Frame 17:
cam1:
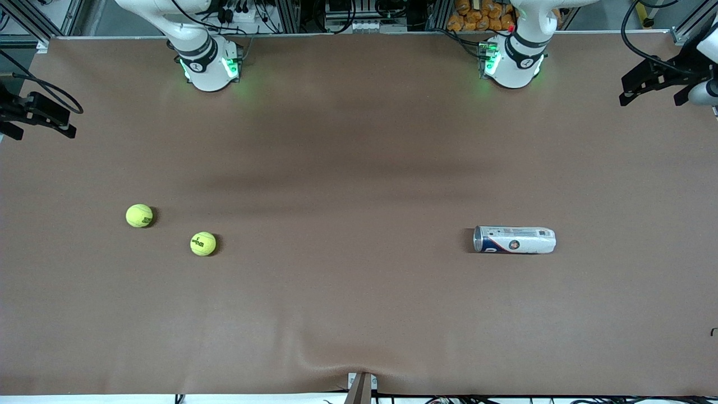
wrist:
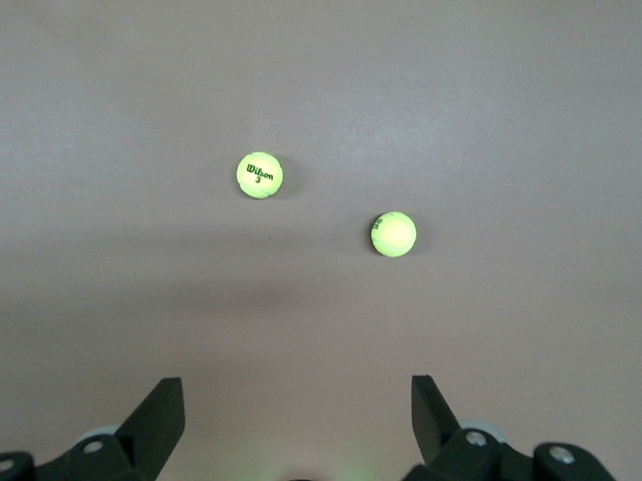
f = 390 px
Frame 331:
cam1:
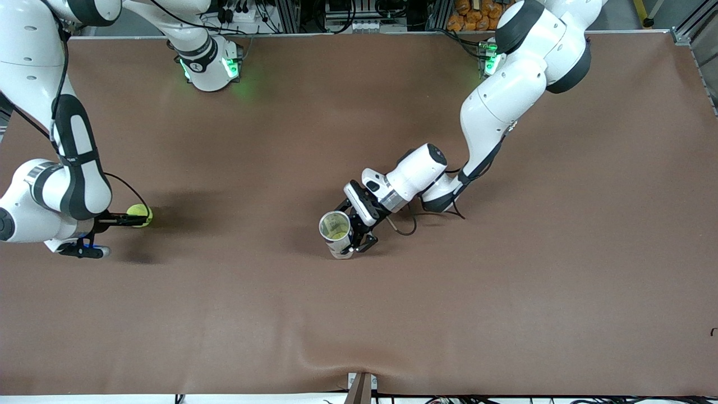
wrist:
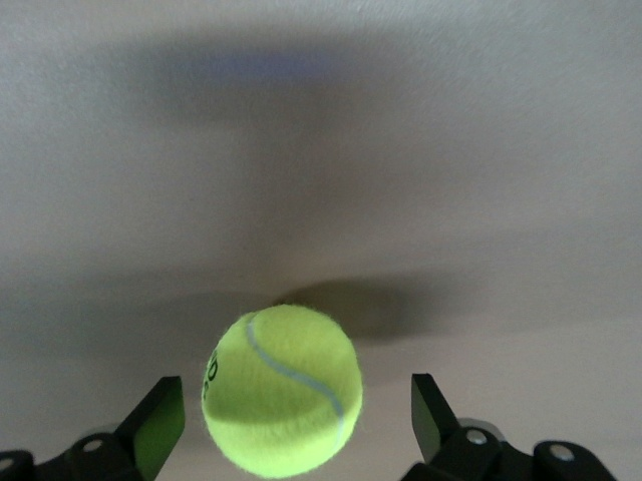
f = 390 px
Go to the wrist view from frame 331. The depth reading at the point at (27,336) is 20.5cm.
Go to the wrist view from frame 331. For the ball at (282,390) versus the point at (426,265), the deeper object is the point at (426,265).
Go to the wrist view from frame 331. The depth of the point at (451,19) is 13.1cm.
